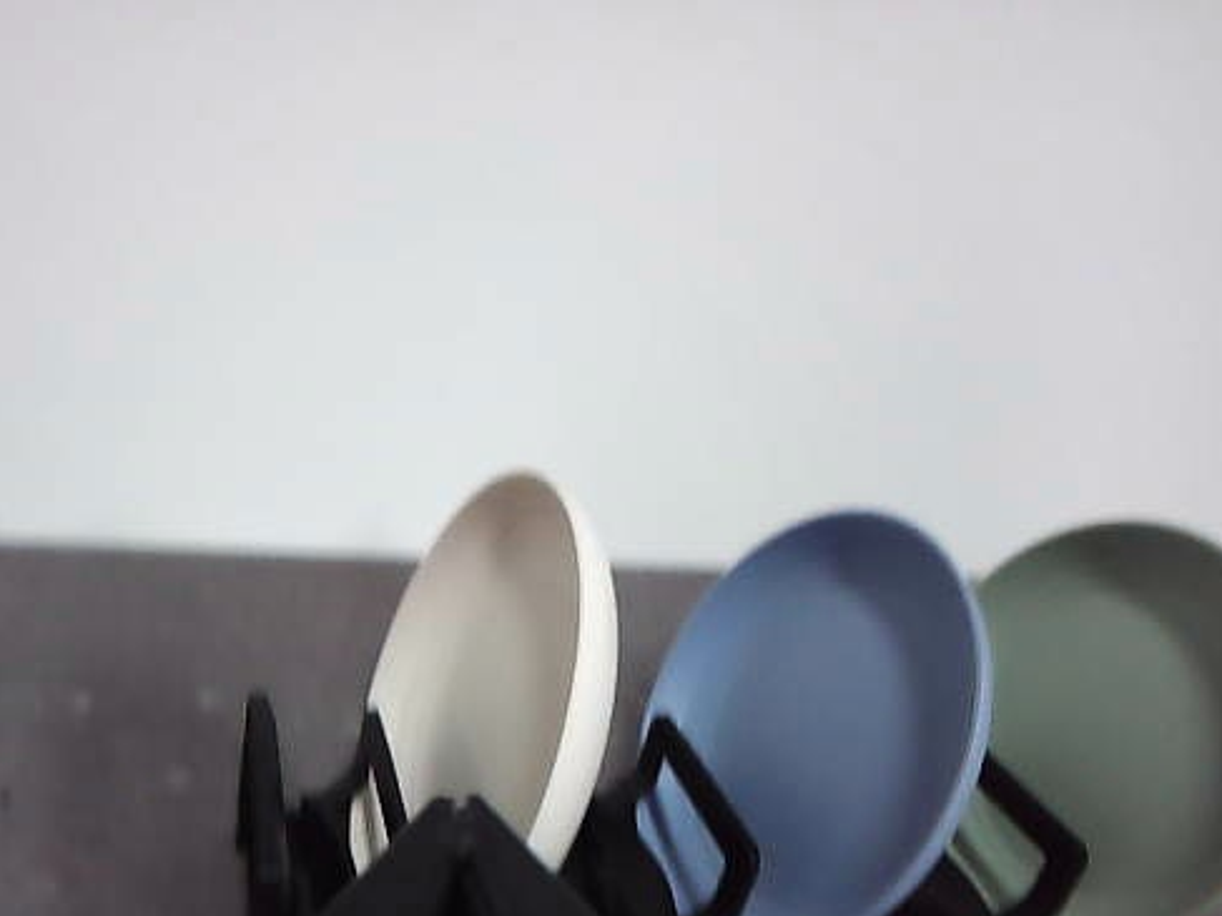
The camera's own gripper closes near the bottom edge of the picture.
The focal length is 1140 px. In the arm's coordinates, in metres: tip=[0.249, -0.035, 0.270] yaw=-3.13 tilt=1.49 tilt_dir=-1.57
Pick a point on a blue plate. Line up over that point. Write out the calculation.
Blue plate: pixel (834, 734)
Spot straight below the gripper: below the image
Error right in the image ≈ 0.186 m
Error up in the image ≈ 0.322 m
Image right, in the arm's axes = (cos(yaw), sin(yaw)) = (cos(-3.13), sin(-3.13)) = (-1.000, -0.012)
Image up, in the arm's axes = (-sin(yaw), cos(yaw)) = (0.012, -1.000)
Move = error right * image right + error up * image up = 0.186 * (-1.000, -0.012) + 0.322 * (0.012, -1.000) = (-0.182, -0.324) m
New position = tip + move = (0.249, -0.035) + (-0.182, -0.324) = (0.067, -0.359) m
Length of the move = sqrt((-0.182)^2 + (-0.324)^2) = 0.372 m
Lined up to begin with (within 0.02 m)? 0.372 >= 0.02, so no
